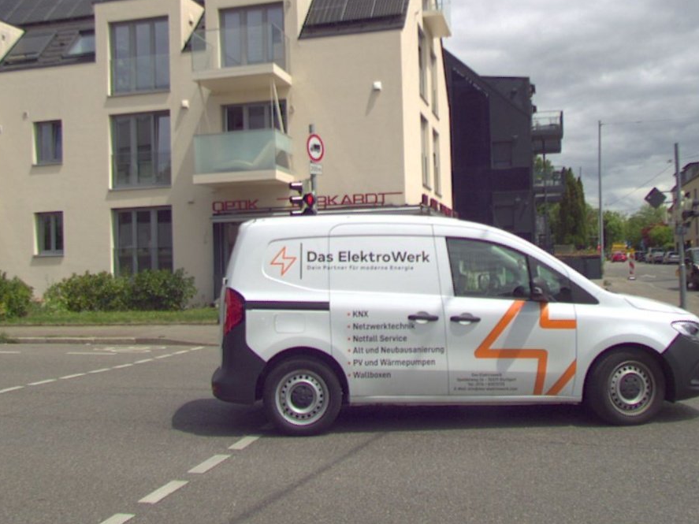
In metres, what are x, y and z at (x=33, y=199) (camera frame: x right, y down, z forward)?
(-9.70, -1.87, 23.90)

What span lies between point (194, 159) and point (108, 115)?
4221 mm

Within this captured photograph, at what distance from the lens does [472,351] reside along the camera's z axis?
639 cm

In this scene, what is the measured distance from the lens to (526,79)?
129 feet

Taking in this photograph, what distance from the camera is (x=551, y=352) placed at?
6437 millimetres

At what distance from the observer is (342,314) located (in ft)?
20.9

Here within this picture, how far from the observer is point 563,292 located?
6.52 m

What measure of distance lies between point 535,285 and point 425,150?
785 inches

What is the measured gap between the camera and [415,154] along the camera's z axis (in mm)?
23496

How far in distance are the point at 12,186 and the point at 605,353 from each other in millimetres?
21824

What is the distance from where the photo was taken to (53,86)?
78.2 feet

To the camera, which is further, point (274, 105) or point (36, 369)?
point (274, 105)

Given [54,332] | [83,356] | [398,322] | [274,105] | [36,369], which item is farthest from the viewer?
[274,105]

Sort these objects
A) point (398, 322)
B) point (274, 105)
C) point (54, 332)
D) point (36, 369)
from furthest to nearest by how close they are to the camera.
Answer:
point (274, 105)
point (54, 332)
point (36, 369)
point (398, 322)

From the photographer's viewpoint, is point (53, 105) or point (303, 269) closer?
point (303, 269)

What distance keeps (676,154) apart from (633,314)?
15038 mm

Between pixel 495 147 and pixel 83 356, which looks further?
pixel 495 147

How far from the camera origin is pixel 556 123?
3944 centimetres

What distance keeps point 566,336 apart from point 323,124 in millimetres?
16105

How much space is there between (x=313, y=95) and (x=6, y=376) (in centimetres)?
1306

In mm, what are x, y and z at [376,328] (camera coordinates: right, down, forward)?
(212, 522, 6381)

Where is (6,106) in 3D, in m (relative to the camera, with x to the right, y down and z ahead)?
(-10.70, -4.69, 24.20)

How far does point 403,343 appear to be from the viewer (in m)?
6.39
